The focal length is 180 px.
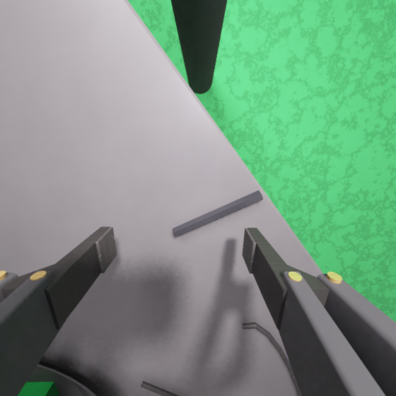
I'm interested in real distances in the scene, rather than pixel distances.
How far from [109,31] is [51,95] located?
57 millimetres

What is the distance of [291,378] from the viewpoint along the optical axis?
0.667 ft

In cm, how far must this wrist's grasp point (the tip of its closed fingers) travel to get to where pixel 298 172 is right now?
78.3

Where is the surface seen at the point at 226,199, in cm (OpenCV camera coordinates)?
(2.2, 0.1, 14.1)

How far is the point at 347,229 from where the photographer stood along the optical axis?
0.82 m

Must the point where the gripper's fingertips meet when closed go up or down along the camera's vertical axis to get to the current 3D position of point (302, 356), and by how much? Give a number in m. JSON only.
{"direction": "down", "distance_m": 0.020}

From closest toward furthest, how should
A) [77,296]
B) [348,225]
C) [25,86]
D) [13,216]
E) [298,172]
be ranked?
[77,296], [25,86], [13,216], [298,172], [348,225]

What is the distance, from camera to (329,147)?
0.72 metres

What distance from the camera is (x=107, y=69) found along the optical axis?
116 millimetres

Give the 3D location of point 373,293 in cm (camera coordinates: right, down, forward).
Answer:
(92.0, 50.2, 93.2)

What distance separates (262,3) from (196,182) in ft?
2.64

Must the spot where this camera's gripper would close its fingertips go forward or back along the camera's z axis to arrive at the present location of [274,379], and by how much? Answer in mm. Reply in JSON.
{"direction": "forward", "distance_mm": 90}

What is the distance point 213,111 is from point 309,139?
398 millimetres

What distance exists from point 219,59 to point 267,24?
0.19 m

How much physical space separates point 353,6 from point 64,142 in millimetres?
964

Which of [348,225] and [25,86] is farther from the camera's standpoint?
[348,225]

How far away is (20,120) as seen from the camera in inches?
4.97

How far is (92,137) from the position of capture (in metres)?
0.13

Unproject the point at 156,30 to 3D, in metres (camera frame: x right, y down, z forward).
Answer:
(-0.146, -0.578, 0.615)

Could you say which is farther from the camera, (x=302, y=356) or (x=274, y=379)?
(x=274, y=379)

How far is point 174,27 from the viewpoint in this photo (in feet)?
2.01

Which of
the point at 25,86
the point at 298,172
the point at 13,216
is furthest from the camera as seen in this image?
the point at 298,172

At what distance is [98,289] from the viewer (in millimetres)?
170

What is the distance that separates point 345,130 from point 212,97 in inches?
21.19

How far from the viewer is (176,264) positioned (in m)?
0.16

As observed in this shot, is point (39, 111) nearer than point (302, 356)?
No

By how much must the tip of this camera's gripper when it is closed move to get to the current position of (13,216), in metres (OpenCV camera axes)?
(-0.142, -0.013, 0.034)
